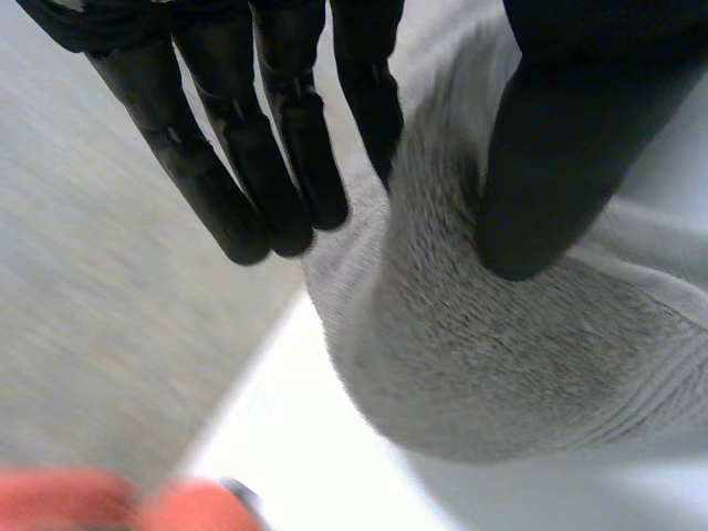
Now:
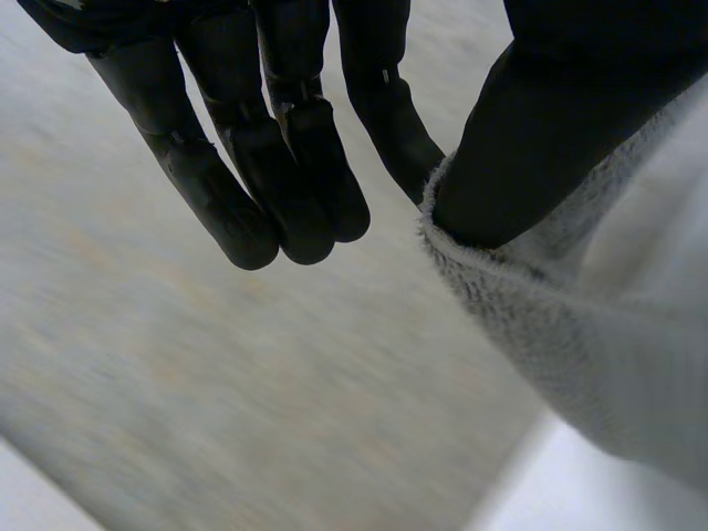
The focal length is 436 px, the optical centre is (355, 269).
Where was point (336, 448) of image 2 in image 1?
[58, 360]
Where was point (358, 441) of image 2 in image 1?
[86, 351]
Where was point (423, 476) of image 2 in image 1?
[162, 377]
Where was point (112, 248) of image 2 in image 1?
out of view
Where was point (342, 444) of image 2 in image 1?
[65, 355]
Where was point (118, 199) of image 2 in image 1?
out of view
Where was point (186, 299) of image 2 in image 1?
out of view
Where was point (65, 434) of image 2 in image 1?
out of view
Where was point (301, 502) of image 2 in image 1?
[16, 421]
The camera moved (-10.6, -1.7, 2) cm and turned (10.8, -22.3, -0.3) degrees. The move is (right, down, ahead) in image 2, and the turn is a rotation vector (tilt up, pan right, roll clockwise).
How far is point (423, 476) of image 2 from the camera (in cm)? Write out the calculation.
Match in image 1: (162, 377)
Lens distortion: small
Corrected for the turn = (162, 377) rotated by (-10.8, 22.3, 0.3) degrees = (337, 456)
Disparity in x = 337 − 423 = -86 px
Pixels from centre = 337 − 355 = -18 px
Depth = (focal length × move right − pixels from centre × move ahead) / disparity = (436 × (-10.6) − (-18) × 2) / (-86) = (-4621.6 − (-36)) / (-86) = -4585.6 / (-86) = 53.3 cm
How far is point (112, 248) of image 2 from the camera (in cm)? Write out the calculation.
Match in image 1: out of view, so can't triangulate
Estimated depth ≈ 49.1 cm
